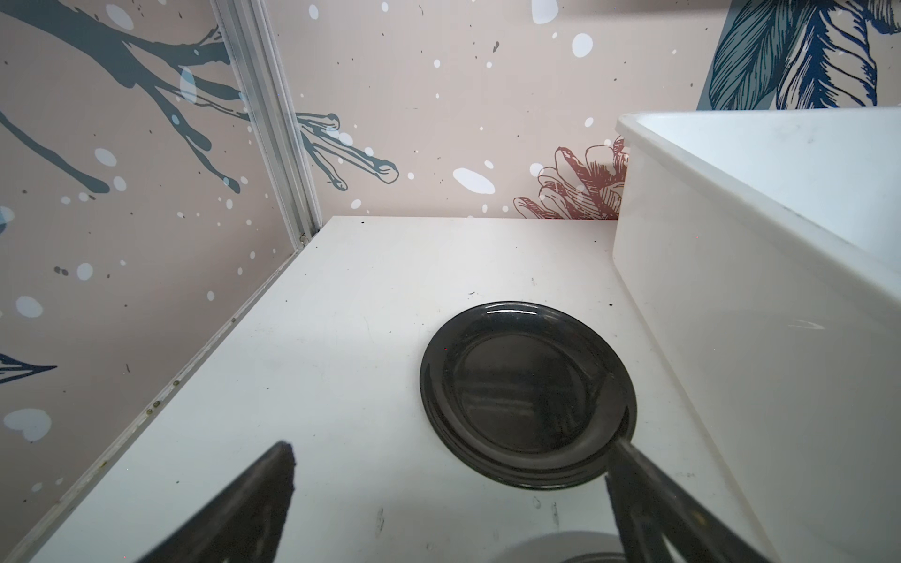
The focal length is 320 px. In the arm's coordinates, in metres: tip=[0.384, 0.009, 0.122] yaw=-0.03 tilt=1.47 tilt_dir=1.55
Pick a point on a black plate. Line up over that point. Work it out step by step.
Black plate: pixel (527, 394)
Going straight down, the gripper lands: below the image
Error right in the image ~ 0.057 m
Error up in the image ~ 0.100 m
Image right, in the arm's axes = (cos(yaw), sin(yaw)) = (cos(-0.03), sin(-0.03)) = (1.000, -0.030)
Image up, in the arm's axes = (-sin(yaw), cos(yaw)) = (0.030, 1.000)
Move = error right * image right + error up * image up = 0.057 * (1.000, -0.030) + 0.100 * (0.030, 1.000) = (0.060, 0.098) m
Goal = tip + move = (0.384, 0.009) + (0.060, 0.098) = (0.444, 0.107) m
Distance to move = sqrt(0.060**2 + 0.098**2) = 0.115 m
Lined up to begin with (within 0.02 m)? 0.115 >= 0.02, so no
